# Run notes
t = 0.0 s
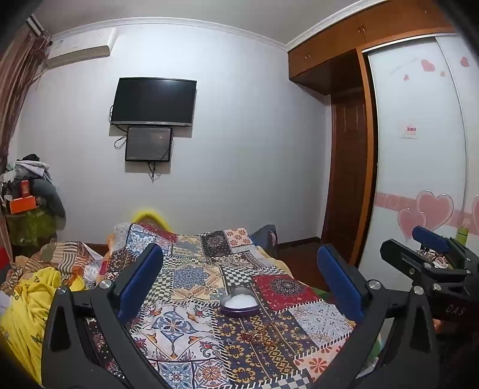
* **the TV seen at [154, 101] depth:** 128.3 cm
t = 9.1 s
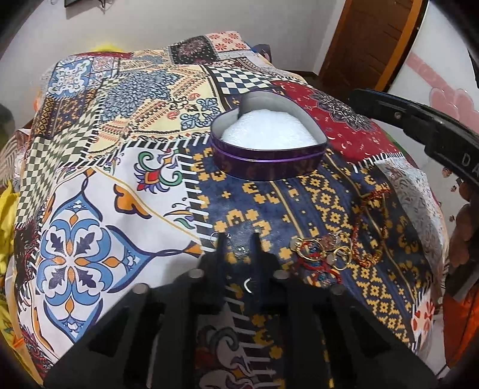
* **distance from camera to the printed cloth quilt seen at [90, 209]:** 10.1 cm
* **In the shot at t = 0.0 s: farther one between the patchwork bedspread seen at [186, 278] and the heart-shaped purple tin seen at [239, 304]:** the patchwork bedspread
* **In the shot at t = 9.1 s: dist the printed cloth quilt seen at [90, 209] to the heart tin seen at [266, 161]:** 14.0 cm
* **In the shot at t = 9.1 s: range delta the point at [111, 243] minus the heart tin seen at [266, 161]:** -4.1 cm
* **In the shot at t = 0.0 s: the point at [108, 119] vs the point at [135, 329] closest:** the point at [135, 329]
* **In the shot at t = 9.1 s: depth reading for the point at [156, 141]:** 16.4 cm
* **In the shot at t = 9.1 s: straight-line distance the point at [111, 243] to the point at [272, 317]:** 11.4 cm
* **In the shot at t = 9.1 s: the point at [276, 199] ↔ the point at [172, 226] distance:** 8.2 cm
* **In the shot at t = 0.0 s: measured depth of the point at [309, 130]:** 202.7 cm
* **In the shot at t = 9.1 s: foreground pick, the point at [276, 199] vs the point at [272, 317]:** the point at [272, 317]
